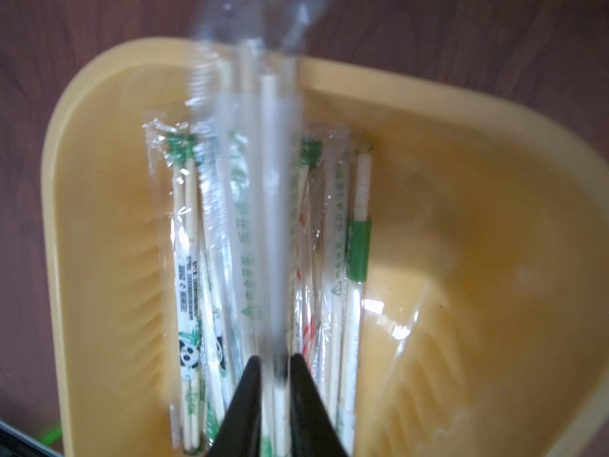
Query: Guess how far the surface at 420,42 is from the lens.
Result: 0.105 m.
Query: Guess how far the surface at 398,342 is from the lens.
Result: 0.136 m.
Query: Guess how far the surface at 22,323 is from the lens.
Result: 0.195 m.
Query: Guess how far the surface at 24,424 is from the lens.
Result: 0.245 m.
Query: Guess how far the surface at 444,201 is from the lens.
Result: 0.116 m.
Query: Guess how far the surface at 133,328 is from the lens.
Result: 0.135 m.
